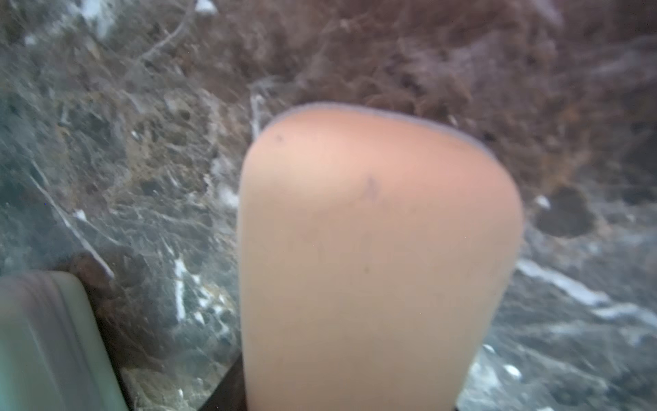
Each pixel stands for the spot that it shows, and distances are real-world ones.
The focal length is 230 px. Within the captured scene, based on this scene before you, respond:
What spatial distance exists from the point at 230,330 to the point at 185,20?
14.9cm

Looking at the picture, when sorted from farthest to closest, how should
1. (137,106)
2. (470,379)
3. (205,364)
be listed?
(205,364) > (137,106) > (470,379)

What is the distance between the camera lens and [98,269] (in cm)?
15.7

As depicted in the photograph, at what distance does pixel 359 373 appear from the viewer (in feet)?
0.314

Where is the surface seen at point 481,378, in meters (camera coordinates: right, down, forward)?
(0.067, 0.066, 0.098)

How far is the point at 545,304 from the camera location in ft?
0.284

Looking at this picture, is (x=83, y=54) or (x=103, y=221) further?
(x=103, y=221)

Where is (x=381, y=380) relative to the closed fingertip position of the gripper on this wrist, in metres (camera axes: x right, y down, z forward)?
(0.018, 0.014, 0.001)

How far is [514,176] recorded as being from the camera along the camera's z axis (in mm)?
82

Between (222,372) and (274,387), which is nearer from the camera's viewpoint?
(274,387)

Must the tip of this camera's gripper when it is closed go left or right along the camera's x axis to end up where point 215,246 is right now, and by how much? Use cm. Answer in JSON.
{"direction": "left", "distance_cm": 6.5}

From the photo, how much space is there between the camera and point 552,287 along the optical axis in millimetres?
85

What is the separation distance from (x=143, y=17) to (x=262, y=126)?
80mm

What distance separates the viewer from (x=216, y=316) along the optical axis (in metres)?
0.134

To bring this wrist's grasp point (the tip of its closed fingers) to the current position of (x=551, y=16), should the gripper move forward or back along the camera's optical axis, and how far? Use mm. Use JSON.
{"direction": "back", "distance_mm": 23}

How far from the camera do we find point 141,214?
0.137 meters

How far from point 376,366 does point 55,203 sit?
0.224m

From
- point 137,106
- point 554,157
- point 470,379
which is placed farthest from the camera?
point 137,106

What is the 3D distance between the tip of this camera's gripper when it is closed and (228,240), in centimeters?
7.3

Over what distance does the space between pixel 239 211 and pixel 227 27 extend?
0.251 ft

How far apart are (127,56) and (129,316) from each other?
0.151 metres

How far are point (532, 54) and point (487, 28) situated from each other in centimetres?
1.6

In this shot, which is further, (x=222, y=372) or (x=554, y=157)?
(x=222, y=372)

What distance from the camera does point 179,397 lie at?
15.8 centimetres

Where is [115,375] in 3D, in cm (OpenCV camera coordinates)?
(-15.9, 11.6, 17.4)

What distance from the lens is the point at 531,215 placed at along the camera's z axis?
0.083 metres

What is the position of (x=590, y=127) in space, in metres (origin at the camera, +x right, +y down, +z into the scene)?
(0.086, -0.025, 0.074)
